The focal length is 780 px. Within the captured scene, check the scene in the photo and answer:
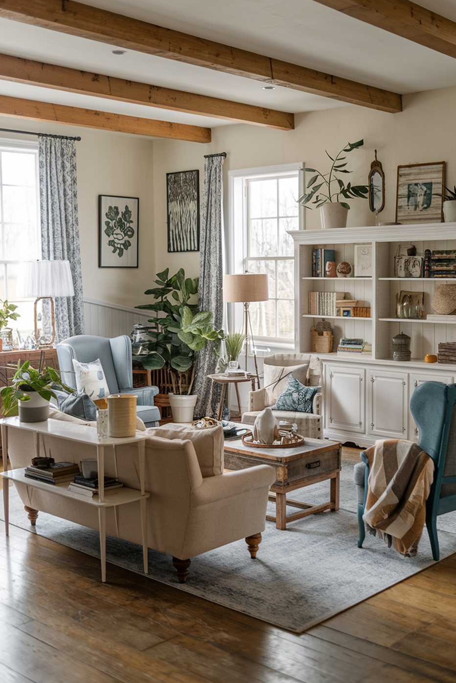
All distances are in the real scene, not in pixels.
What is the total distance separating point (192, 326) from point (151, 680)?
5.30 metres

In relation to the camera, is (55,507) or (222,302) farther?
(222,302)

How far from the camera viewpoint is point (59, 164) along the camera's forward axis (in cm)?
796

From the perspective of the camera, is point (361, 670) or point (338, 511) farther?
point (338, 511)

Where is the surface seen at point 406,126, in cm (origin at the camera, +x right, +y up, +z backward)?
(160, 193, -695)

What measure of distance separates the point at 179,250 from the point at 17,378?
4.50 m

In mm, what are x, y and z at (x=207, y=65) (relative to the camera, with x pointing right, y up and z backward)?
(-136, 1850, -5194)

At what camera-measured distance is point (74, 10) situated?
4.32m

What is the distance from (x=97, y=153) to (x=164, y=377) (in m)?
2.59

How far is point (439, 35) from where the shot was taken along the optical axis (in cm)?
468

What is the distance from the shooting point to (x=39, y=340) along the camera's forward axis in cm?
757

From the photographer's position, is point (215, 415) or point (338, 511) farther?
point (215, 415)

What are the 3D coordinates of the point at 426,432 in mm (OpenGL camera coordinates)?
(1117, -511, -4367)

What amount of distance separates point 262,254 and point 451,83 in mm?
2704

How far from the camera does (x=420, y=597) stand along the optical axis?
3.90m

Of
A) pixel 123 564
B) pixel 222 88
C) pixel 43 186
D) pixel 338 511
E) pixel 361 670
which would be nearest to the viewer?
pixel 361 670

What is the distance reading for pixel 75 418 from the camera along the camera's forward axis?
479 centimetres

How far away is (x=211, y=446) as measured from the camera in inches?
162

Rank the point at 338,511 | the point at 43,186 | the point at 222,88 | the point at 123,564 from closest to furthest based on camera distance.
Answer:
the point at 123,564
the point at 338,511
the point at 222,88
the point at 43,186

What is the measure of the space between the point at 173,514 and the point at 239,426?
1845 mm

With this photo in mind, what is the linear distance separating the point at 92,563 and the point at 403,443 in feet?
6.18

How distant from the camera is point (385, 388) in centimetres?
688

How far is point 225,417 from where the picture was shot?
8.41 m
